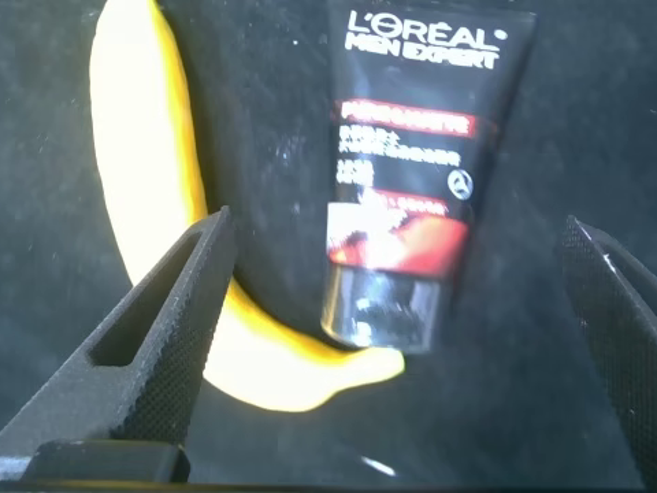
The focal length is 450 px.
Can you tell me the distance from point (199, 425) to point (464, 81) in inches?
8.02

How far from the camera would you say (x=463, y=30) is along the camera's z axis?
0.15 meters

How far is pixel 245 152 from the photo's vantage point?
18.5 centimetres

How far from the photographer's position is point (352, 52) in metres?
0.16

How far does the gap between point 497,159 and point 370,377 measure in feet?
0.34

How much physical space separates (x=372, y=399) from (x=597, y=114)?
15.6cm

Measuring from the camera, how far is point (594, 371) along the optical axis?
0.19 m

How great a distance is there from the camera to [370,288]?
15.1cm

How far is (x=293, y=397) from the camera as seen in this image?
0.19 m

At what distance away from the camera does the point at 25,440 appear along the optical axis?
6.8cm

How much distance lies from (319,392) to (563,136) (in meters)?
0.14

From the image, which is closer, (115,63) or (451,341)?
(115,63)

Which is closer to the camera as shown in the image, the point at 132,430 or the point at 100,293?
the point at 132,430

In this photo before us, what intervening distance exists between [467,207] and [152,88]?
4.57 inches

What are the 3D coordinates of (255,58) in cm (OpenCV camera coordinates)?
(-2.8, -7.2, 17.3)

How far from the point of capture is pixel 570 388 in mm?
195

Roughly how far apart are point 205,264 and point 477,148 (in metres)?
0.10

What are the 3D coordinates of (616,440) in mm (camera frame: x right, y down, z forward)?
(137, 92, 199)

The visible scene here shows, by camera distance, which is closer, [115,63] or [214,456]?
[115,63]

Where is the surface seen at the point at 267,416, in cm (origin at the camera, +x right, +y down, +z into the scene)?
(-3.0, 8.5, 22.4)

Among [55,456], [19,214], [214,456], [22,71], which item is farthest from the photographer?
[214,456]

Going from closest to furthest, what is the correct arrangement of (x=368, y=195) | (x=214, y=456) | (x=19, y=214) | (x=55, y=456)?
(x=55, y=456) → (x=368, y=195) → (x=19, y=214) → (x=214, y=456)

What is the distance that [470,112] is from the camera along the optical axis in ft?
0.49
